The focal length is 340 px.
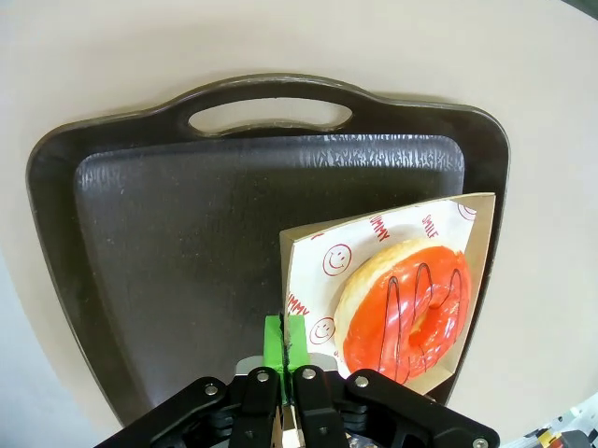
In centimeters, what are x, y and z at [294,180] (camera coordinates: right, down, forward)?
(0.1, -3.0, 19.8)

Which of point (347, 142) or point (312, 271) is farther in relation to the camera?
point (347, 142)

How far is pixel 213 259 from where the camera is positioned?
0.21 m

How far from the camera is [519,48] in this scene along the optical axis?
0.19 m

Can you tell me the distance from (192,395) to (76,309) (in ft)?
0.51

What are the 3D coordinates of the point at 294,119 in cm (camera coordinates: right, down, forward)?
(0.1, -6.2, 18.2)

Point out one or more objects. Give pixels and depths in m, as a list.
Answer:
- cardboard box (313, 246): 0.142 m
- red-iced donut (410, 313): 0.162 m

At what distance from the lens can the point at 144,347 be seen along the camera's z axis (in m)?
0.23

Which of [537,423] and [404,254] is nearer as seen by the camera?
[404,254]

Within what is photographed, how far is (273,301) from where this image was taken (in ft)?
0.74

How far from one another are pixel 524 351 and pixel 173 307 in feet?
1.20

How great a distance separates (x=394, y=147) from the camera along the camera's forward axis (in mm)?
198

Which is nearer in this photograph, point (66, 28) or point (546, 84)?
point (66, 28)

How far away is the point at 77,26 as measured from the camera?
0.15m

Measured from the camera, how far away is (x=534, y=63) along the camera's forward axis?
19.1 centimetres

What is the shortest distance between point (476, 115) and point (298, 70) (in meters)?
0.11

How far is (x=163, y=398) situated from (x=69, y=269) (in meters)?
0.14

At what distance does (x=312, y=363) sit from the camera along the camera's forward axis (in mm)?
112
